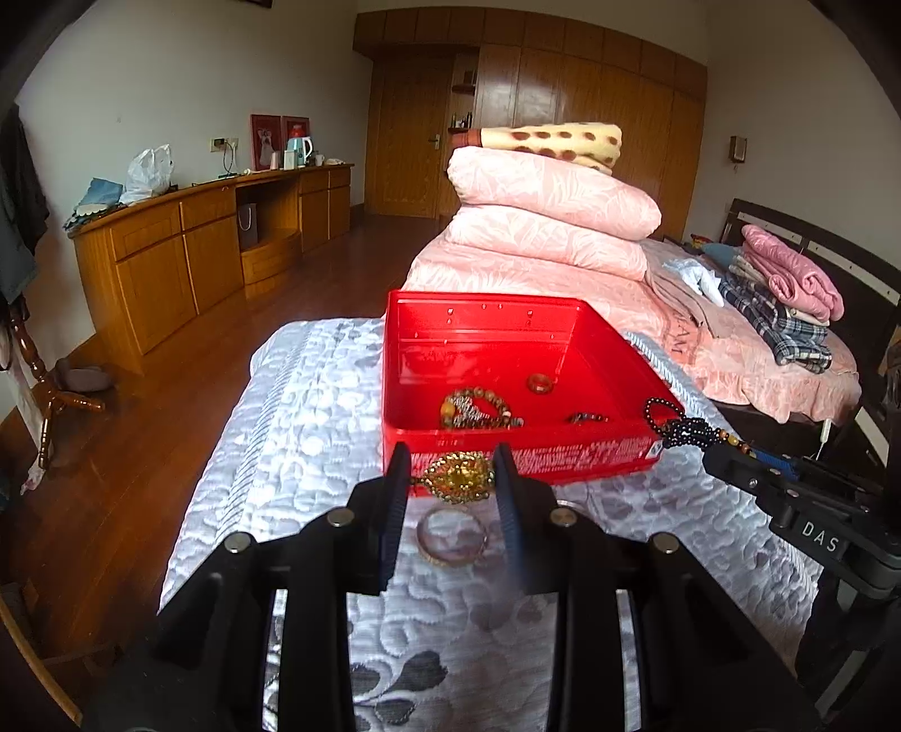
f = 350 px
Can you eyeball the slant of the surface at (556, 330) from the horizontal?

Around 88°.

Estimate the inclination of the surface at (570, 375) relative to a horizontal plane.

Around 2°.

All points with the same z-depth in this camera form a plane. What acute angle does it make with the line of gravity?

Around 33°.

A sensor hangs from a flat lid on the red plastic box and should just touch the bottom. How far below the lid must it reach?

Around 6.5 centimetres.

